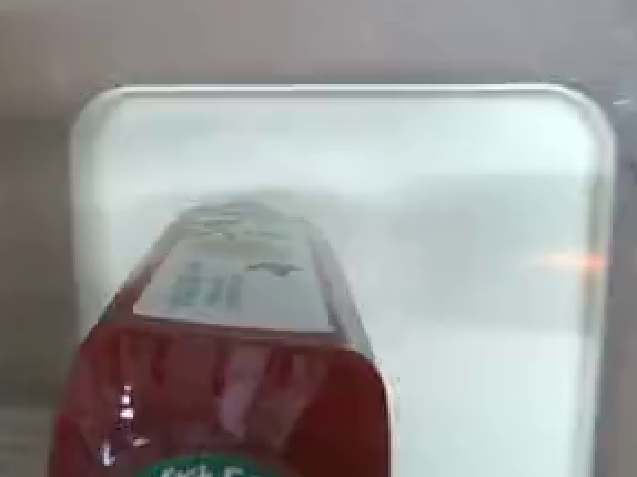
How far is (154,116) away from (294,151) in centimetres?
7.5

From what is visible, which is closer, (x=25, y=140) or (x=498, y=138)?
(x=498, y=138)

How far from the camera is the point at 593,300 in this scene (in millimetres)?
432

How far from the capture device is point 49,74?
17.52 inches

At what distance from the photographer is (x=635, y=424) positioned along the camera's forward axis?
443 mm

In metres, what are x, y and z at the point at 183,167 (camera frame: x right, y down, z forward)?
(-0.071, -0.037, 0.444)

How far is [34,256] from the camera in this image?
18.35 inches

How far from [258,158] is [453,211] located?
101 millimetres

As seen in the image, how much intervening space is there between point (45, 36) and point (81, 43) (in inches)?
0.78

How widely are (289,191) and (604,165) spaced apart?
153 mm

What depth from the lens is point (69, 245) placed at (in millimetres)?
462

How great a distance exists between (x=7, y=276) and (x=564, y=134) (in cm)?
30.4

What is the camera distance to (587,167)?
41.9 centimetres

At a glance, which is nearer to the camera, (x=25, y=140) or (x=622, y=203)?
(x=622, y=203)

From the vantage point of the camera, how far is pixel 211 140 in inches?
17.30

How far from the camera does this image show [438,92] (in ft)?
1.38

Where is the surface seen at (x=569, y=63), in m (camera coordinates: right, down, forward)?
(0.117, -0.082, 0.412)

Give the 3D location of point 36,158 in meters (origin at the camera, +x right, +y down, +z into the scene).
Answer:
(-0.152, -0.043, 0.455)

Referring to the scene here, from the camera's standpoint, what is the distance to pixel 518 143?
0.42 meters

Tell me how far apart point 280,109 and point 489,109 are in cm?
10.1
